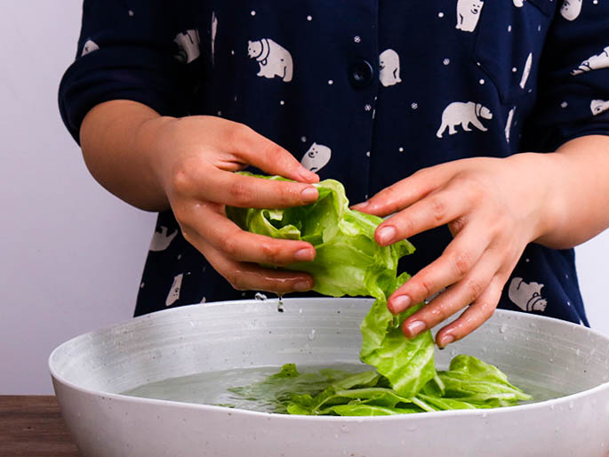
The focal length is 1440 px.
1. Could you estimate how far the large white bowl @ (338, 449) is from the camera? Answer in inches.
37.3 in
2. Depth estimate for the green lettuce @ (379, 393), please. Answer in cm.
107.5 cm
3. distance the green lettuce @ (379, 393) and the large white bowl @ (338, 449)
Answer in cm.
13.5 cm
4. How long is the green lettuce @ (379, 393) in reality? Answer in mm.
231 mm
